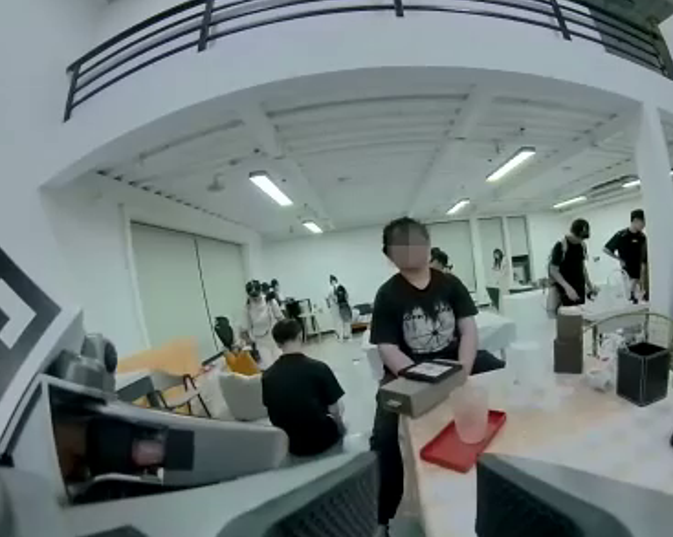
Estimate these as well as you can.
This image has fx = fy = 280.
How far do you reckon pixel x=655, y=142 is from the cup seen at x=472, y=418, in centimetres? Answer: Around 295.1 centimetres.
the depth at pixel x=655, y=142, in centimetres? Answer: Around 130.6 centimetres.
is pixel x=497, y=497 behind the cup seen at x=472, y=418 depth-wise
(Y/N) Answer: N.
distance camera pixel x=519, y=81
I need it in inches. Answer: Around 62.8 inches.
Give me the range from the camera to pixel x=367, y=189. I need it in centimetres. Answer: Around 440.2 centimetres.
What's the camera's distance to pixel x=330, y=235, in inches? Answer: Around 220.9 inches.
